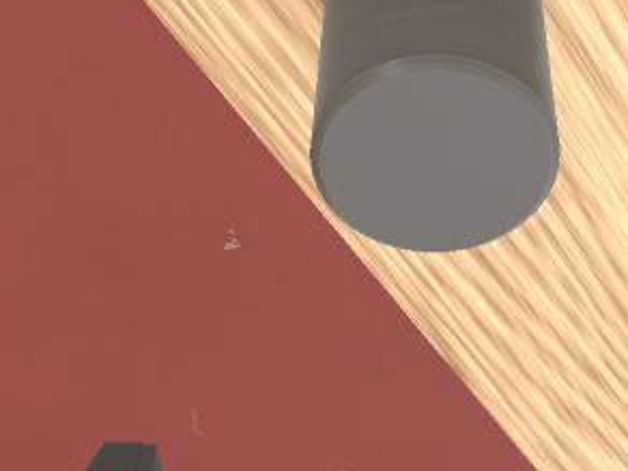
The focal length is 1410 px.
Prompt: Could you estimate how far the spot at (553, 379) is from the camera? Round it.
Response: ~23 cm.

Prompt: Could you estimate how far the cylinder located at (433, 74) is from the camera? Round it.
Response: ~14 cm.

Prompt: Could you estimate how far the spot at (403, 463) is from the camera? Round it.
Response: ~25 cm.

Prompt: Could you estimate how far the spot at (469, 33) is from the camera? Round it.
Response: ~15 cm.

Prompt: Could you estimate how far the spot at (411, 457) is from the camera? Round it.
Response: ~25 cm.

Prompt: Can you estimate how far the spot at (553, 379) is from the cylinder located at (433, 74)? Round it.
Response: ~10 cm.

